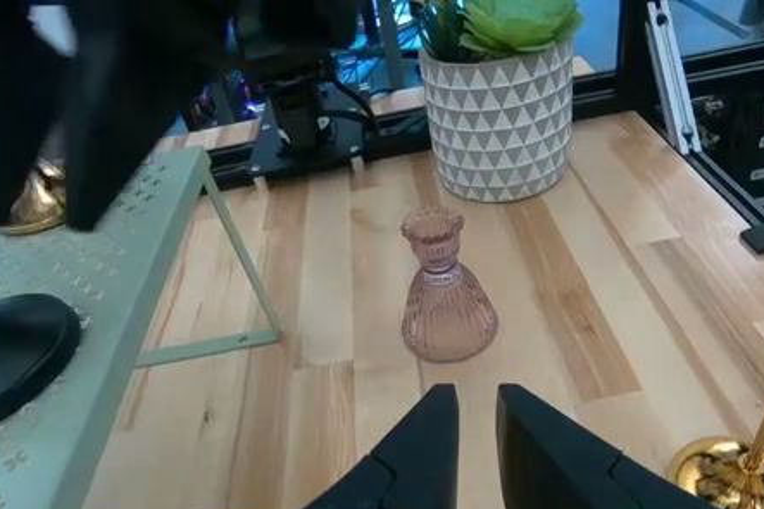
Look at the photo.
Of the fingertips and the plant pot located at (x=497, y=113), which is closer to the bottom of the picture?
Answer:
the fingertips
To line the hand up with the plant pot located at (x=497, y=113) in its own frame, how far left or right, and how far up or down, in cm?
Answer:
4.6 centimetres right, 5.7 centimetres up
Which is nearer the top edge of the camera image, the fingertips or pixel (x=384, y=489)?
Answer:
the fingertips
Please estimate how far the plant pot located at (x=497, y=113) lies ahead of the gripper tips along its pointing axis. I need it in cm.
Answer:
approx. 39.3 centimetres
